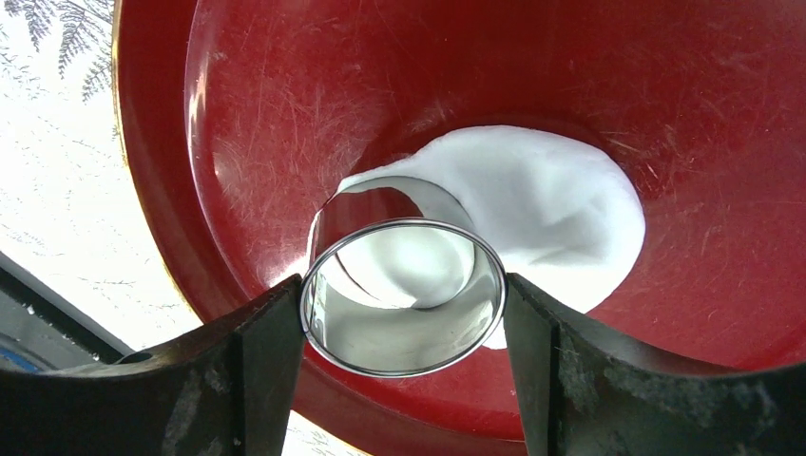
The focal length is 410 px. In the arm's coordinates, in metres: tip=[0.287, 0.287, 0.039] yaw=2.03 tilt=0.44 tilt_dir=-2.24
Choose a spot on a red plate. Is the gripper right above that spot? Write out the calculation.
Red plate: pixel (326, 83)
Where the gripper would land: (410, 267)
Offset right in the picture ≈ -0.036 m
Offset up in the picture ≈ 0.065 m
Picture right, in the arm's axes = (cos(yaw), sin(yaw)) = (cos(2.03), sin(2.03)) = (-0.443, 0.896)
Picture up, in the arm's axes = (-sin(yaw), cos(yaw)) = (-0.896, -0.443)
Move = offset right * picture right + offset up * picture up = -0.036 * (-0.443, 0.896) + 0.065 * (-0.896, -0.443) = (-0.042, -0.061) m
Goal = tip + move = (0.287, 0.287) + (-0.042, -0.061) = (0.245, 0.226) m
Length of the move = sqrt((-0.042)^2 + (-0.061)^2) = 0.074 m
Lined up (within 0.02 m)? 0.074 >= 0.02, so no
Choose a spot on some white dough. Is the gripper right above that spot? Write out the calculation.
White dough: pixel (544, 192)
Where the gripper would land: (410, 267)
Offset right in the picture ≈ 0.045 m
Offset up in the picture ≈ 0.033 m
Picture right, in the arm's axes = (cos(yaw), sin(yaw)) = (cos(2.03), sin(2.03)) = (-0.443, 0.896)
Picture up, in the arm's axes = (-sin(yaw), cos(yaw)) = (-0.896, -0.443)
Move = offset right * picture right + offset up * picture up = 0.045 * (-0.443, 0.896) + 0.033 * (-0.896, -0.443) = (-0.050, 0.026) m
Goal = tip + move = (0.287, 0.287) + (-0.050, 0.026) = (0.237, 0.313) m
Length of the move = sqrt((-0.050)^2 + 0.026^2) = 0.056 m
Lined up (within 0.02 m)? 0.056 >= 0.02, so no
